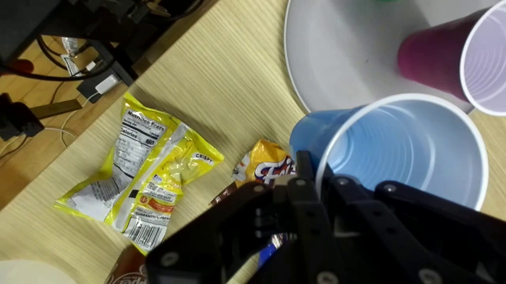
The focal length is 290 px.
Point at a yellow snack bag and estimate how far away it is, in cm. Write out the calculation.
Location: (160, 156)
Endpoints: (110, 225), (178, 119)
Apparent span = sqrt((178 - 110)^2 + (225 - 119)^2) = 126 px
Actual span ≈ 13.7 cm
Depth = focal length * actual span / apparent span = 290 * 13.7 / 126 = 31.5 cm
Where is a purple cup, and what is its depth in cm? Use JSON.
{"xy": [452, 53], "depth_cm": 24.3}
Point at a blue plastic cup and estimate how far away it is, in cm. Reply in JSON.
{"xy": [404, 139], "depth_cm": 18.2}
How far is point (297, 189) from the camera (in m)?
0.123
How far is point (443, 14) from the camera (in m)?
0.337
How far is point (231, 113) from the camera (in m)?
0.352
